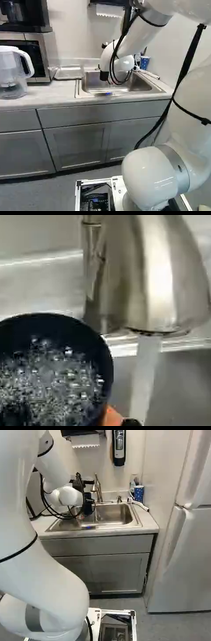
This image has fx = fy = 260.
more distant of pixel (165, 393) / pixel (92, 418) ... pixel (165, 393)
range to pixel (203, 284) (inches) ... 5.6
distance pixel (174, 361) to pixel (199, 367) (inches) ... 1.5
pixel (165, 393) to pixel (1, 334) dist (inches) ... 13.5
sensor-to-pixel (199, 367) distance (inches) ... 16.1
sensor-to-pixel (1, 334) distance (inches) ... 5.2
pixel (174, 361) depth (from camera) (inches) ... 15.6
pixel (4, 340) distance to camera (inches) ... 5.3
